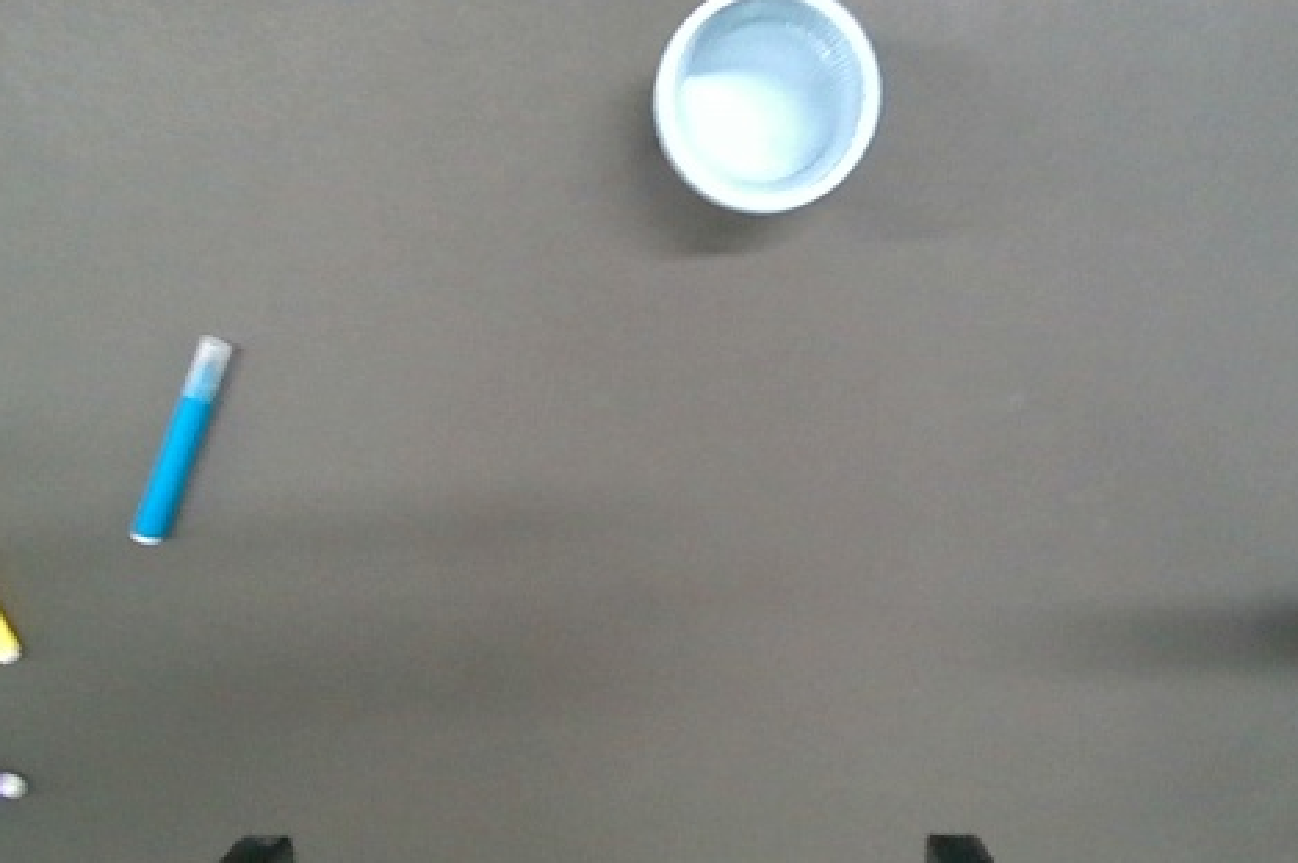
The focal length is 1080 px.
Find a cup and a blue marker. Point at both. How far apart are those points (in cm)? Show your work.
Cup: at (768, 89), depth: about 52.3 cm
Blue marker: at (150, 526), depth: about 61.8 cm
Offset across the image: about 41.0 cm
Depth offset = 61.8 - 52.3 = 9.5 cm
Distance = sqrt(offset across the image^2 + depth offset^2) = sqrt(41.0^2 + 9.5^2) = 42.1 cm
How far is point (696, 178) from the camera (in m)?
0.458
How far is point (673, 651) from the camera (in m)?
0.622
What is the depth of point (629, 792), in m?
0.652
